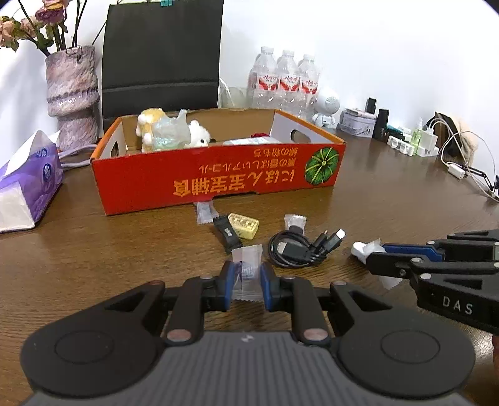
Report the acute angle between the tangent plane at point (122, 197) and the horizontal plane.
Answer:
87°
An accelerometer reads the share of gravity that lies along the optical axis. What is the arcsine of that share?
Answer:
33°
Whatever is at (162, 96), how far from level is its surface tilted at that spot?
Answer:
88°
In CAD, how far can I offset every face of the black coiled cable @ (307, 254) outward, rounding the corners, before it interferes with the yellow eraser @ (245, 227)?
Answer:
2 centimeters
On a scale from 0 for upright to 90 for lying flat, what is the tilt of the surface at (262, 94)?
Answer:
10°
